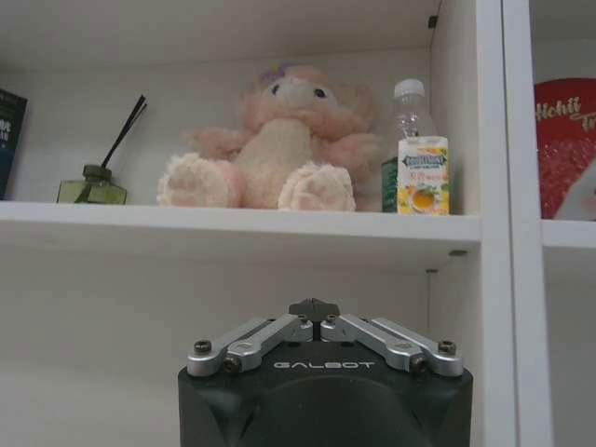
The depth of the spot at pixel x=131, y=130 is 60.9 cm.
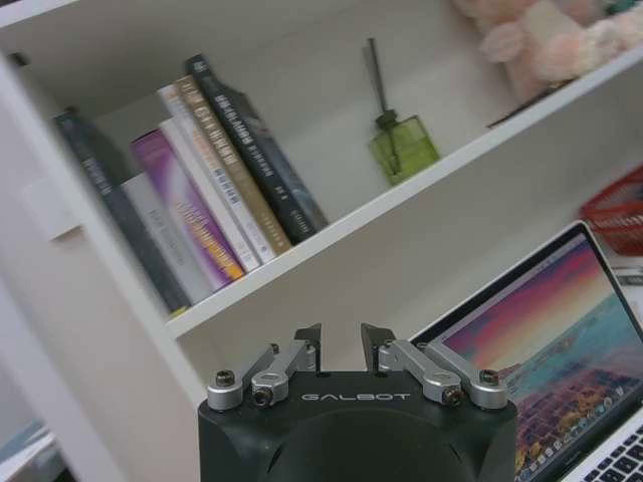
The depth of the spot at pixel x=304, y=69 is 7.1 cm.
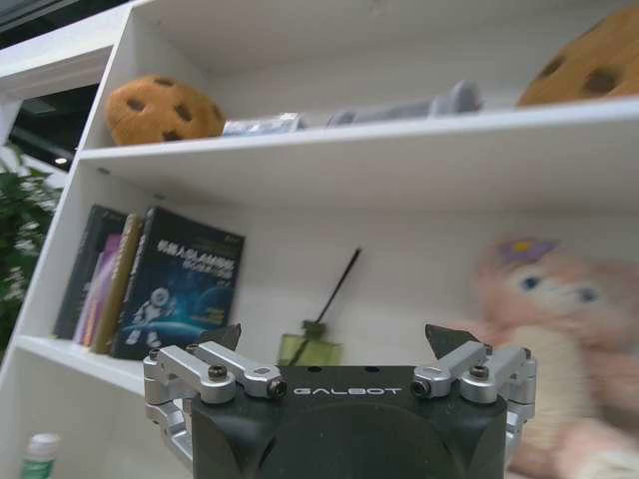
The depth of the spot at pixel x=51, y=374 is 9.6 cm.
